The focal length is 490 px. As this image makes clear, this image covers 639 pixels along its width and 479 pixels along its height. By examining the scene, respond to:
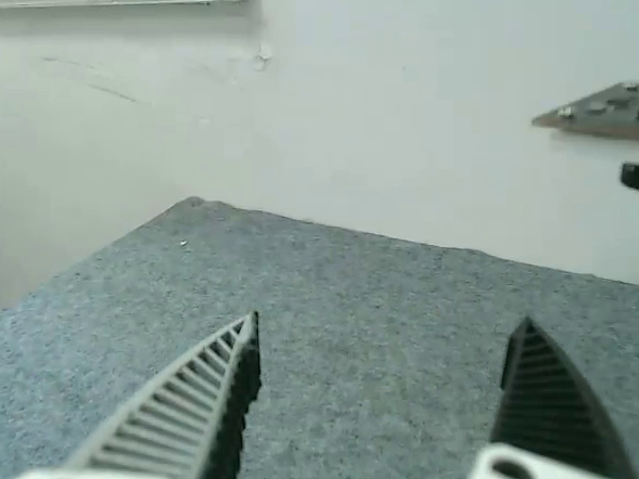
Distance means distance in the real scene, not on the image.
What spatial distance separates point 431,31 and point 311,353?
29.4 cm

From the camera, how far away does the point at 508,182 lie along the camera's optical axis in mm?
461

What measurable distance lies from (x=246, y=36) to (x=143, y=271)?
0.263 metres

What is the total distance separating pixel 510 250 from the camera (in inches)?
19.27

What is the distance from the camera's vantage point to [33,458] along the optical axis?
0.992 ft

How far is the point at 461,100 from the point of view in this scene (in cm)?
44.6

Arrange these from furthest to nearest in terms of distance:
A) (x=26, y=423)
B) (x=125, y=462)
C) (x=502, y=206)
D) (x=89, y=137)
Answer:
(x=89, y=137) > (x=502, y=206) > (x=26, y=423) > (x=125, y=462)

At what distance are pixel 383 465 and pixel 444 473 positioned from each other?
0.116ft

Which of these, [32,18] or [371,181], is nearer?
[371,181]

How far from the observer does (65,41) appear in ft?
2.018

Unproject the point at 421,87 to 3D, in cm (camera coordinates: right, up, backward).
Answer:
(9.4, 14.1, -45.6)

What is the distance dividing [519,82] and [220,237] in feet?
1.094

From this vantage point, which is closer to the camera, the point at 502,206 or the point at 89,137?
the point at 502,206

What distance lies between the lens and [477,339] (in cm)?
39.0

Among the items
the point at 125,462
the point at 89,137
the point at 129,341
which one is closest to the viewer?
the point at 125,462

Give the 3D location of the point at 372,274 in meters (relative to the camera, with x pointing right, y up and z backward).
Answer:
(0.051, -0.034, -0.474)

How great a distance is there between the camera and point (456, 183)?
48.3cm

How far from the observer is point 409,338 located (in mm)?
393

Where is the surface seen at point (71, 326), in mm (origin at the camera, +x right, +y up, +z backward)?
(-212, -74, -417)

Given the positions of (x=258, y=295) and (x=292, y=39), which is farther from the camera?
(x=292, y=39)

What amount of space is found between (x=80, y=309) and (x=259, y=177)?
0.801 feet

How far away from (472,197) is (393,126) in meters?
0.105

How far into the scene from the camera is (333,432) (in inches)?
12.43
